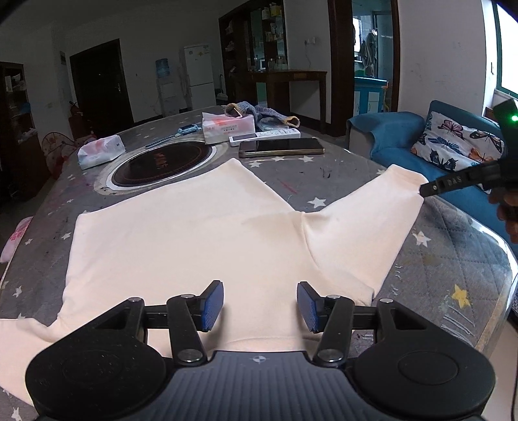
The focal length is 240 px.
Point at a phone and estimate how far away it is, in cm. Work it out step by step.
Position in the image: (292, 145)
Endpoints: (239, 149), (321, 145)
Size in pixels = √((321 - 239)² + (149 - 145)²) = 82 px
Actual size ≈ 16.2 cm
Distance = focal length · actual size / size in pixels = 240 · 16.2 / 82 = 47.4 cm
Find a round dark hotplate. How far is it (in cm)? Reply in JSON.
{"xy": [168, 161], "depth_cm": 48.7}
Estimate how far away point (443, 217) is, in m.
0.261
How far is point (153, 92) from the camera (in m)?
3.819
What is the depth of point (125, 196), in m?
0.369
